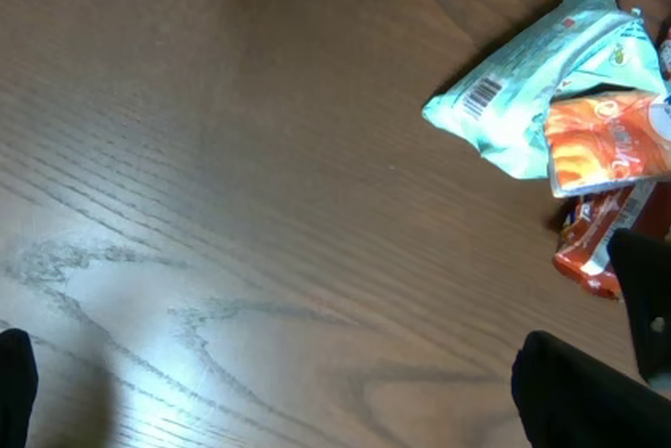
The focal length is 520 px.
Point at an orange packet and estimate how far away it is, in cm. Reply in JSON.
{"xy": [625, 136], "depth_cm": 27.1}
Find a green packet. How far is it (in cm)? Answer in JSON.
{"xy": [582, 50], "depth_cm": 26.2}
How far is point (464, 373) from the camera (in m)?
0.337
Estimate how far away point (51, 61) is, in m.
0.273
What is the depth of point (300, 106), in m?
0.293
